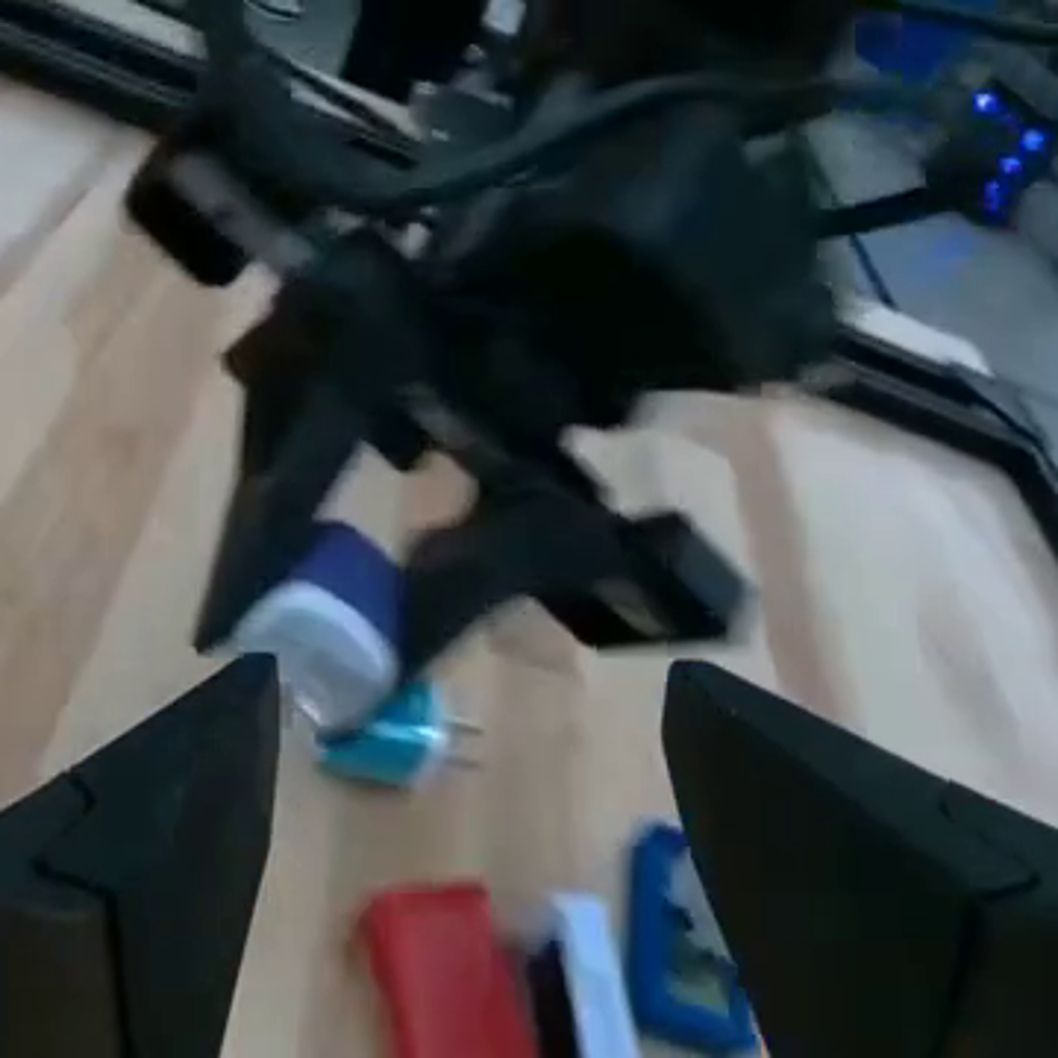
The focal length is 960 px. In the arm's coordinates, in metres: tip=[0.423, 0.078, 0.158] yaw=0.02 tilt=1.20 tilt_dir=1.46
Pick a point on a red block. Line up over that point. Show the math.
Red block: pixel (439, 959)
Going straight down, the gripper lands: below the image
Offset right in the image ≈ 0.057 m
Offset up in the image ≈ 0.040 m
Image right, in the arm's axes = (cos(yaw), sin(yaw)) = (cos(0.02), sin(0.02)) = (1.000, 0.020)
Image up, in the arm's axes = (-sin(yaw), cos(yaw)) = (-0.020, 1.000)
Move = offset right · image right + offset up · image up = 0.057 · (1.000, 0.020) + 0.040 · (-0.020, 1.000) = (0.056, 0.041) m
Goal = tip + move = (0.423, 0.078) + (0.056, 0.041) = (0.479, 0.119) m
Length of the move = √(0.056² + 0.041²) = 0.069 m
Already lined up (within 0.02 m)? 0.069 ≥ 0.02, so no
